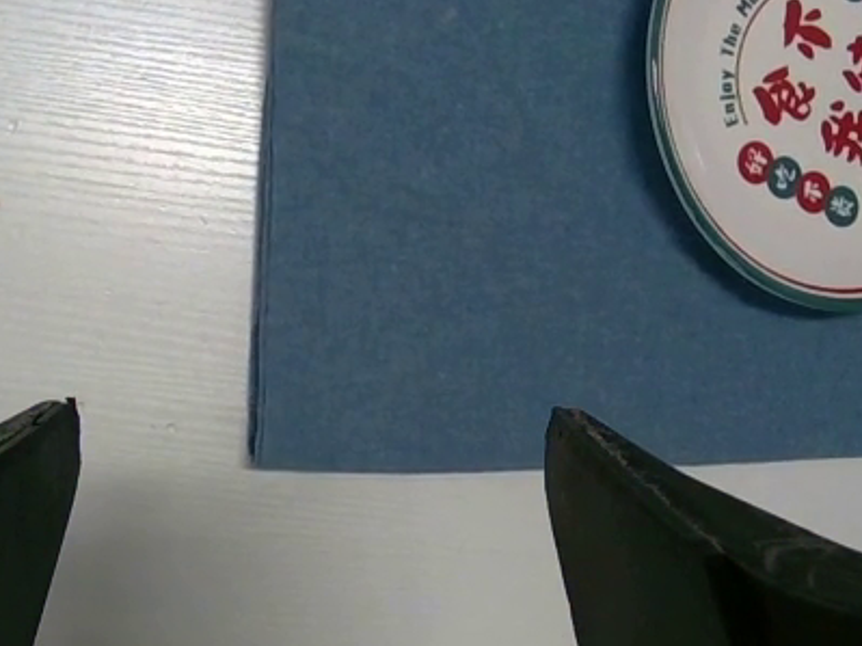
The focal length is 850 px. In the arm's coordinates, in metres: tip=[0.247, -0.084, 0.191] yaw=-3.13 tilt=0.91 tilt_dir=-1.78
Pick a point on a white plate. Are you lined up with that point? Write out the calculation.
White plate: at (845, 50)
Going straight down, the gripper lands at: (204, 369)
Offset right in the image ≈ 0.281 m
Offset up in the image ≈ 0.139 m
Image right, in the arm's axes = (cos(yaw), sin(yaw)) = (cos(-3.13), sin(-3.13)) = (-1.000, -0.012)
Image up, in the arm's axes = (-sin(yaw), cos(yaw)) = (0.012, -1.000)
Move = offset right × image right + offset up × image up = 0.281 × (-1.000, -0.012) + 0.139 × (0.012, -1.000) = (-0.279, -0.142) m
Target = tip + move = (0.247, -0.084) + (-0.279, -0.142) = (-0.032, -0.226) m
Length of the move = √((-0.279)² + (-0.142)²) = 0.313 m
Lined up (within 0.02 m)? 0.313 ≥ 0.02, so no
